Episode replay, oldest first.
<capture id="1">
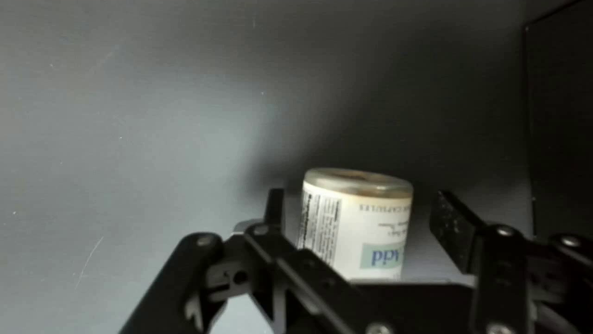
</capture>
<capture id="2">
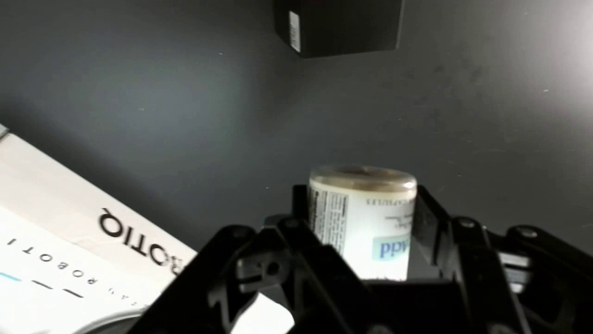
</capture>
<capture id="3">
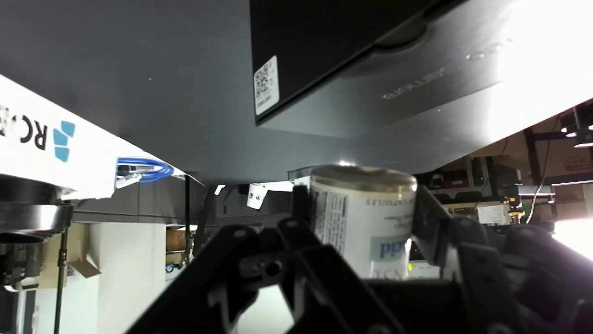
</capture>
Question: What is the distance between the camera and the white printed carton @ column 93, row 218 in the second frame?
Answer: 35.0 cm

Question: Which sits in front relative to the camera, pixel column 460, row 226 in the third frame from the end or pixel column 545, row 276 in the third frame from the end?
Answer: pixel column 545, row 276 in the third frame from the end

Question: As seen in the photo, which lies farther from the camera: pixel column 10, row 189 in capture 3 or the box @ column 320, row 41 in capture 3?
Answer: pixel column 10, row 189 in capture 3

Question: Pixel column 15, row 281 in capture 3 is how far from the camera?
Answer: 159.9 cm

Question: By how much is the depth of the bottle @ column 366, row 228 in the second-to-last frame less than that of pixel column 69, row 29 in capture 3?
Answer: 11.4 cm

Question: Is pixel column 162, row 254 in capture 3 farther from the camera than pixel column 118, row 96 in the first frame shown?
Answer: yes

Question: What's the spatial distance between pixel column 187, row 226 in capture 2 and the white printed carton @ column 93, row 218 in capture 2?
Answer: 10.8 cm

